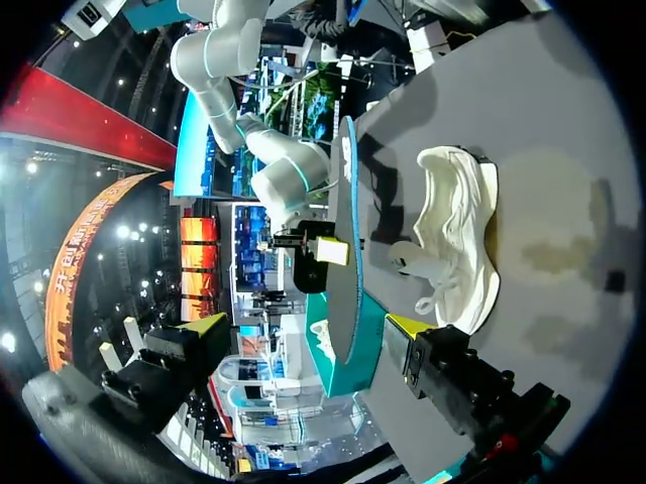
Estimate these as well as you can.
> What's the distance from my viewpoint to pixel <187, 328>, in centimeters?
7.4cm
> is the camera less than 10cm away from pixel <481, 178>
no
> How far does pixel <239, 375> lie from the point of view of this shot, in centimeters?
462.4cm
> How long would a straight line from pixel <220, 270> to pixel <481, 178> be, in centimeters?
682.0cm
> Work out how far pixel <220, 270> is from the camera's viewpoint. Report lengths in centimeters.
616.5cm
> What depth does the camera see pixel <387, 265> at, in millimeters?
544mm
